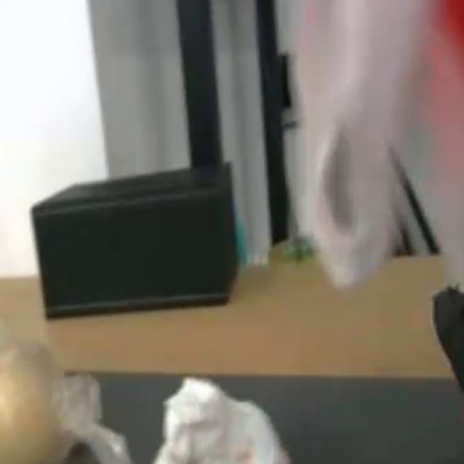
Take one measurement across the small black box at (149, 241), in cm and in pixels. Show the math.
True size ≈ 20.8 cm
Edge pixels: (38, 253), (236, 233)
Apparent size = √((236 − 38)² + (253 − 233)²) = 199 px
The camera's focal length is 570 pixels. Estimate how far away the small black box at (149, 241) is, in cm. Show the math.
Distance from the camera = focal length × true size ÷ apparent size = 570 × 20.8 ÷ 199 = 59.6 cm
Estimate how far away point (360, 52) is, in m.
0.122
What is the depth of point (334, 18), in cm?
12.7
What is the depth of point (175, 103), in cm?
91.5
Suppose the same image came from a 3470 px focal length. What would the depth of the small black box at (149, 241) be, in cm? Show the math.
Distance from the camera = focal length × true size ÷ apparent size = 3470 × 20.8 ÷ 199 = 362.7 cm
